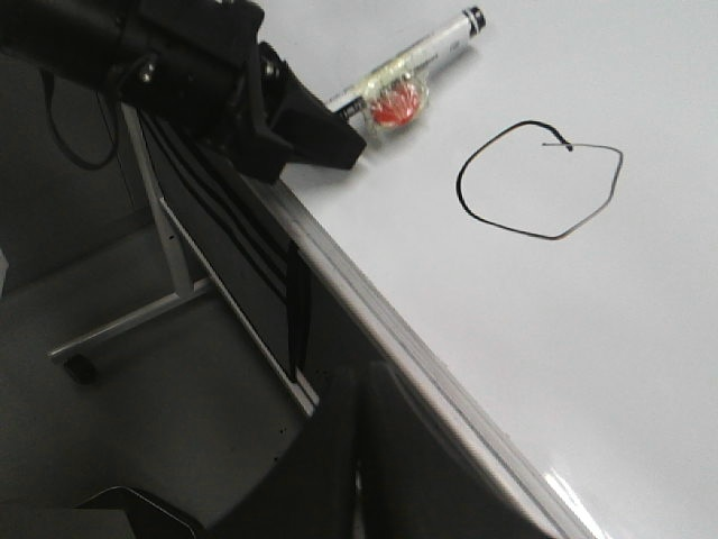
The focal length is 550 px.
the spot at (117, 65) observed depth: 250 mm
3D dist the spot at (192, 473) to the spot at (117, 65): 996 mm
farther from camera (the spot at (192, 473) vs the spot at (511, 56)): the spot at (192, 473)
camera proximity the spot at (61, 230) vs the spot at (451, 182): the spot at (451, 182)
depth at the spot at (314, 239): 349 mm
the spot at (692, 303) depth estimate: 258 mm
